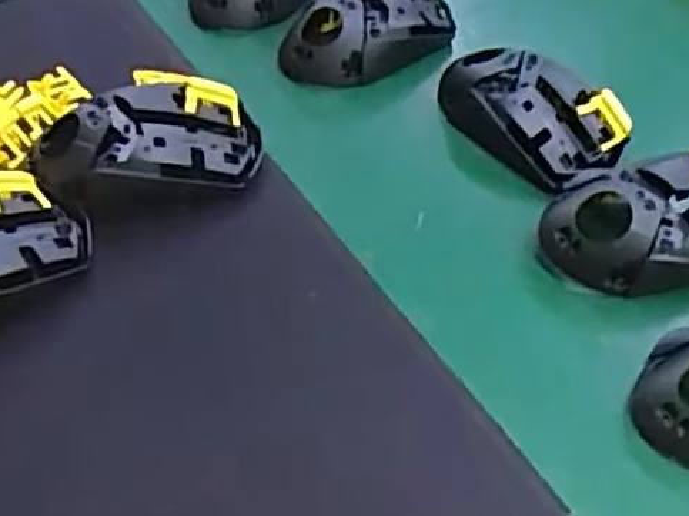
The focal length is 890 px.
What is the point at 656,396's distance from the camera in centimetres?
37.9

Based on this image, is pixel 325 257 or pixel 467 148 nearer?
pixel 325 257

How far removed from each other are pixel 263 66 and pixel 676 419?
321 mm

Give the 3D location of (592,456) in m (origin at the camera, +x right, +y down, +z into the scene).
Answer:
(0.106, 0.085, 0.379)

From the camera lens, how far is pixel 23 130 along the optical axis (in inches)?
18.37

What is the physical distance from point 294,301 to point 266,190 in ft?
0.244

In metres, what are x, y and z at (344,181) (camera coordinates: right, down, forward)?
(0.000, -0.042, 0.487)

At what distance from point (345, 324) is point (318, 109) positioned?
0.184 m

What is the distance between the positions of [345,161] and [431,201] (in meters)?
0.058

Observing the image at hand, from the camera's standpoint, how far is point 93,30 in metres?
0.556

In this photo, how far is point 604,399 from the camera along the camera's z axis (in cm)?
39.1

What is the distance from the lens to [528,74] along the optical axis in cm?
50.9

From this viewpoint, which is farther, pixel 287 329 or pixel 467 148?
pixel 467 148

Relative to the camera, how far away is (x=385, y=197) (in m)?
0.475

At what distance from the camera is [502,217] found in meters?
0.467

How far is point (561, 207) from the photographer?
44.3cm

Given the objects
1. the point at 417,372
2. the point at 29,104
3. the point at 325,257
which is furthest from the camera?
the point at 29,104

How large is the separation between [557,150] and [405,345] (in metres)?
0.164

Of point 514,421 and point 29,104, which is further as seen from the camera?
point 29,104

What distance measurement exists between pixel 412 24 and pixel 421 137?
8.3 cm

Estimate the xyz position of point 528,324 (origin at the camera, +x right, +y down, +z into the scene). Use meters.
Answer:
(0.087, 0.031, 0.420)

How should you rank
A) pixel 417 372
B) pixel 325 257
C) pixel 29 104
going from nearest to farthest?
pixel 417 372 → pixel 325 257 → pixel 29 104

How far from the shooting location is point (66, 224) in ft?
1.369
